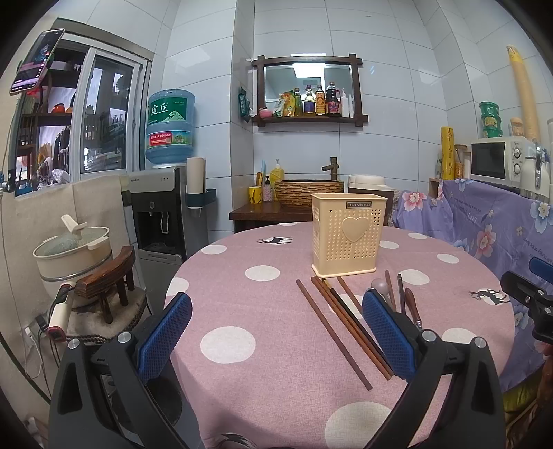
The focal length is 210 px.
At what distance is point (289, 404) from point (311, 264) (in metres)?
0.326

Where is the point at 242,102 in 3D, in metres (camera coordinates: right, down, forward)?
(-0.197, -0.743, 1.046)

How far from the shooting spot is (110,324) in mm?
359

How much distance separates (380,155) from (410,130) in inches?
13.02

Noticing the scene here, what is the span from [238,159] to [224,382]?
1.150m

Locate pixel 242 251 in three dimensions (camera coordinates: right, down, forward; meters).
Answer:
(-0.089, 0.052, 0.541)

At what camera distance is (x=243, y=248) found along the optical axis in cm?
56.5

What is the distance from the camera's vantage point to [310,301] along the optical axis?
0.321 metres

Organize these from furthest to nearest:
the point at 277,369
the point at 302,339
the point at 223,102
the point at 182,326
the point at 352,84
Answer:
the point at 352,84 > the point at 223,102 > the point at 302,339 > the point at 277,369 > the point at 182,326

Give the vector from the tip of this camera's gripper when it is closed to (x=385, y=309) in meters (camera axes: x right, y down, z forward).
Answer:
(0.050, 0.001, -0.047)

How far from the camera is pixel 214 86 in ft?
3.073

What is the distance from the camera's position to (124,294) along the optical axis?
0.437m

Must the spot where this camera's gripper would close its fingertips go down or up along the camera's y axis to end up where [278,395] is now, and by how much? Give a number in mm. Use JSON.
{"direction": "down", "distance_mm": 126}

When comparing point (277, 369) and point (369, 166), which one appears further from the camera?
point (369, 166)

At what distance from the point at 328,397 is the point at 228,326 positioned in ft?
0.541

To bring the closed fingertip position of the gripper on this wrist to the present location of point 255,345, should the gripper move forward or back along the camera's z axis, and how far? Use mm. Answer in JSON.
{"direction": "forward", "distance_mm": 105}

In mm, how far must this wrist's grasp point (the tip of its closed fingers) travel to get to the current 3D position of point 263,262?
353

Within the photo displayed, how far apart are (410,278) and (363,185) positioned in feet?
2.025

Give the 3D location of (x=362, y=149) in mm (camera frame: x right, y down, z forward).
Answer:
(573, -552, 1270)

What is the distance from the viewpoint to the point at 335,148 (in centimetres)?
130.2

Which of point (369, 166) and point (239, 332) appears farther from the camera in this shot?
point (369, 166)

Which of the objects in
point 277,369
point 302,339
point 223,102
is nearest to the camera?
point 277,369

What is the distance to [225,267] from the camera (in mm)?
449

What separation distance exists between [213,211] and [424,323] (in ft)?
3.618

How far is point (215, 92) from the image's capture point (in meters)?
0.947

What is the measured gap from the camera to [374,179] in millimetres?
870

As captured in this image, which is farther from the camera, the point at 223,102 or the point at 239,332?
the point at 223,102
